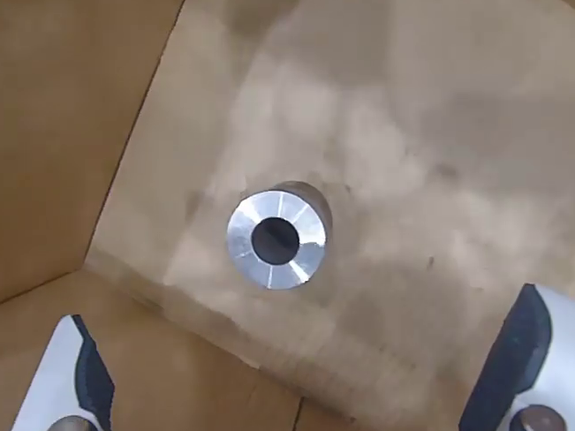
Can the hand, opened 71 mm, get around the small metal cylinder? Yes or no? Yes.
